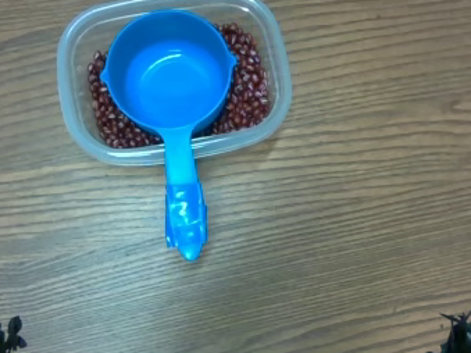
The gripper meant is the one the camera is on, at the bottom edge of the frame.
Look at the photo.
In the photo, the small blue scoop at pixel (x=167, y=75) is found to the left of the gripper.
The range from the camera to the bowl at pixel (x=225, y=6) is 33.5 centimetres.
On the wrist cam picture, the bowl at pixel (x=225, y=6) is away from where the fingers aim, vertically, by 5.0 centimetres up.
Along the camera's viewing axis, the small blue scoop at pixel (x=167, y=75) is 35.6 centimetres out.
